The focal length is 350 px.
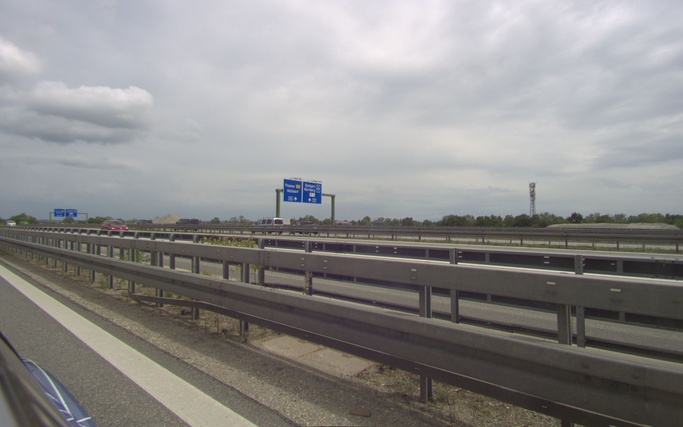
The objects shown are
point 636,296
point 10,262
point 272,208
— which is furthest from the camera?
point 272,208

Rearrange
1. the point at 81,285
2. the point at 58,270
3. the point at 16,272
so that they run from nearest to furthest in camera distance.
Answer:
the point at 81,285 → the point at 16,272 → the point at 58,270

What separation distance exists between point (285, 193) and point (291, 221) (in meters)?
26.3

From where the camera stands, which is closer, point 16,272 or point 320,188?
point 16,272

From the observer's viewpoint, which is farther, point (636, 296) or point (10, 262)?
point (10, 262)

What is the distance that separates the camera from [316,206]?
69466 millimetres

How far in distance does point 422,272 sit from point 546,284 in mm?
3110

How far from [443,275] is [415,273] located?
810mm

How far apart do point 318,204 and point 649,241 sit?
5748cm

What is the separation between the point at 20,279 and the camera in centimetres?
934

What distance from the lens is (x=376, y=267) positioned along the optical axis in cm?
1148

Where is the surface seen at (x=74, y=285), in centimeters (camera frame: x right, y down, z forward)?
(-646, 175, 878)

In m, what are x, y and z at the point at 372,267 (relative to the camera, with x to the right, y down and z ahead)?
(1.20, 1.76, 11.58)

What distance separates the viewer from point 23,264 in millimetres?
13350

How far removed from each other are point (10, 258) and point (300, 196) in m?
51.6

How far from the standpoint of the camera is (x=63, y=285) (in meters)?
8.68

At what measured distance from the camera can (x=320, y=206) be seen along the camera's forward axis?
70.4 meters

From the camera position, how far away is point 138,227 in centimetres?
5334

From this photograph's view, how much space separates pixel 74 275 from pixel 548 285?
40.4 feet

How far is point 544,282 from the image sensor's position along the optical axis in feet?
27.8

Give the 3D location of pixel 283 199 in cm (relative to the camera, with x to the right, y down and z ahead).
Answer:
(-939, -217, 6310)

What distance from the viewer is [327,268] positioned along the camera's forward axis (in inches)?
443

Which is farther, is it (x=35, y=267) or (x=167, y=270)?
(x=35, y=267)
